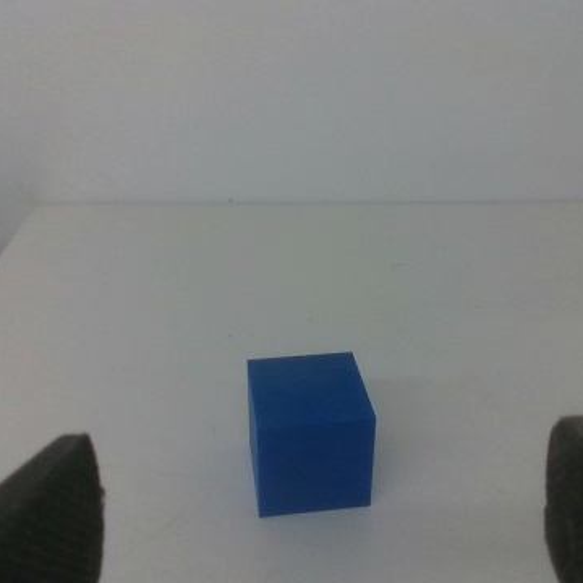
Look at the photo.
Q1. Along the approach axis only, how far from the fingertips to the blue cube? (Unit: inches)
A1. 6.8

